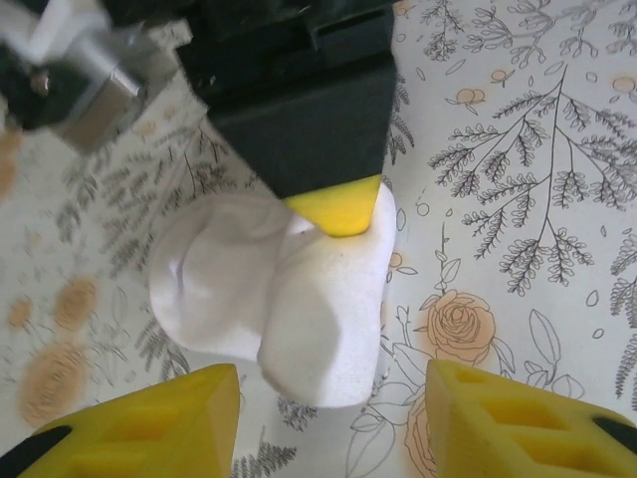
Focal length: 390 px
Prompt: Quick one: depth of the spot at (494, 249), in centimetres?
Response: Somewhere near 16.4 centimetres.

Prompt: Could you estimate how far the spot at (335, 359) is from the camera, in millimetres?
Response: Somewhere near 123 millimetres.

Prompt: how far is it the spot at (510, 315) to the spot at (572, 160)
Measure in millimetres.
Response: ~77 millimetres

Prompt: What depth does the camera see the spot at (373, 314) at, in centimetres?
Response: That's 14.2 centimetres.

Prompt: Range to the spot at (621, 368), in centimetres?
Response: That's 13.5 centimetres.

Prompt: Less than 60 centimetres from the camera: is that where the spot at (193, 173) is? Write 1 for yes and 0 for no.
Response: 1

